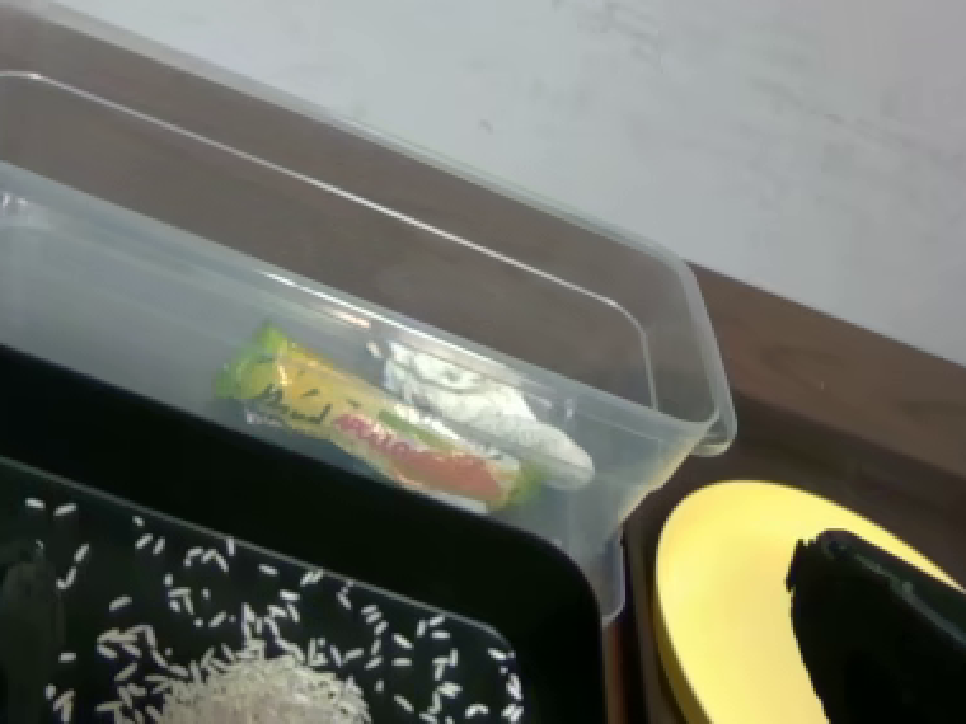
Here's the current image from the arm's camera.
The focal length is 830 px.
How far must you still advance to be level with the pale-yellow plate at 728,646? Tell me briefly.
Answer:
15.5 centimeters more.
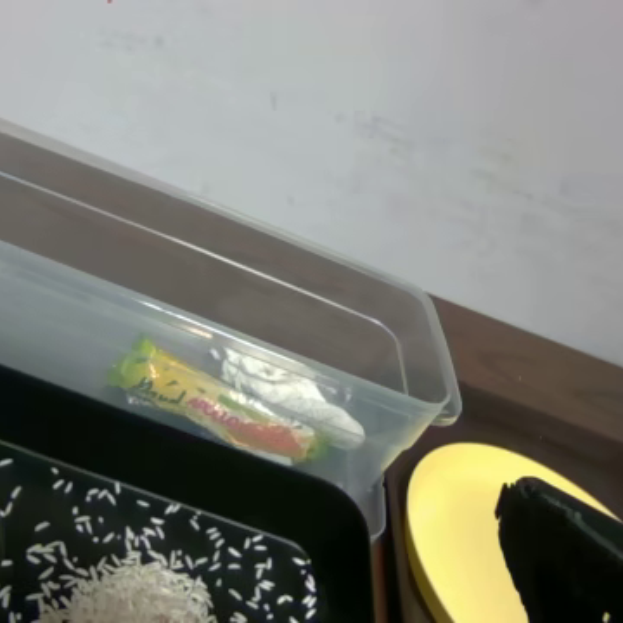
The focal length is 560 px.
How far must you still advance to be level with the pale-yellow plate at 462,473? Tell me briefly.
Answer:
21.5 centimeters more.
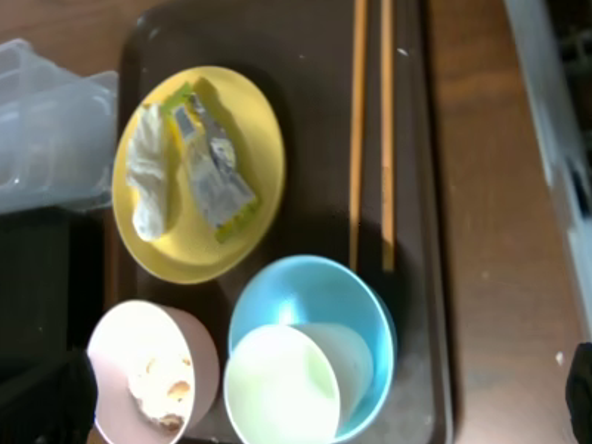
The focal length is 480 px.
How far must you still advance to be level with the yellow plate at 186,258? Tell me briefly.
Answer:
29.0 centimeters more.
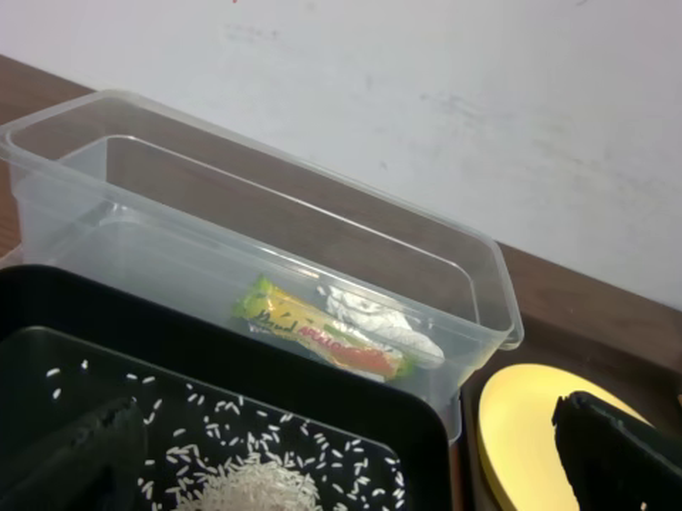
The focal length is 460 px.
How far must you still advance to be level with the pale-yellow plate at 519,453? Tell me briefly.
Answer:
15.8 centimeters more.
